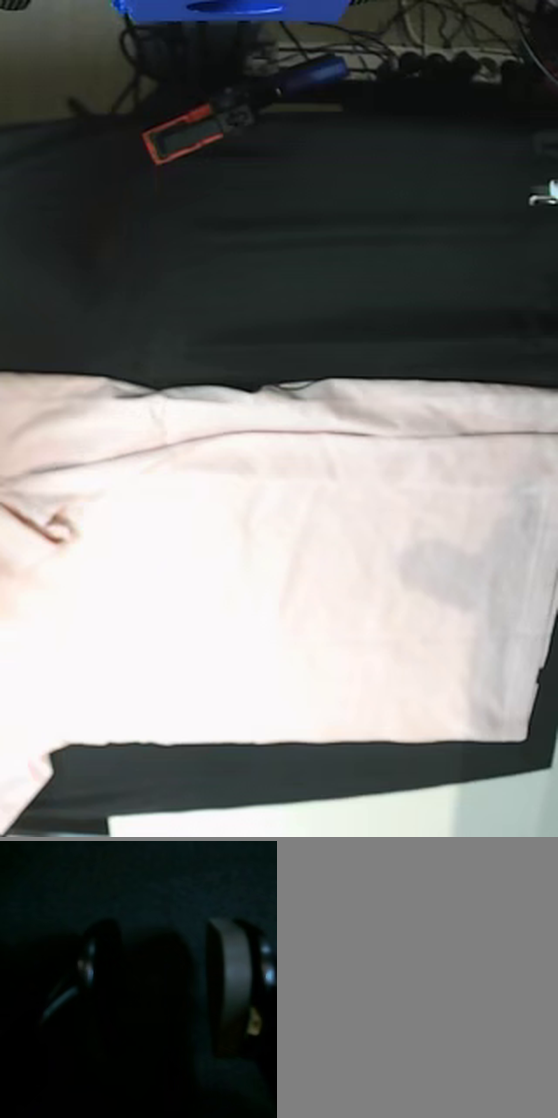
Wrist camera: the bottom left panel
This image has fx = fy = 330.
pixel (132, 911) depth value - 6.0 inches.
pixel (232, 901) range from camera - 5.0 inches.
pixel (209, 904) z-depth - 5.2 inches.
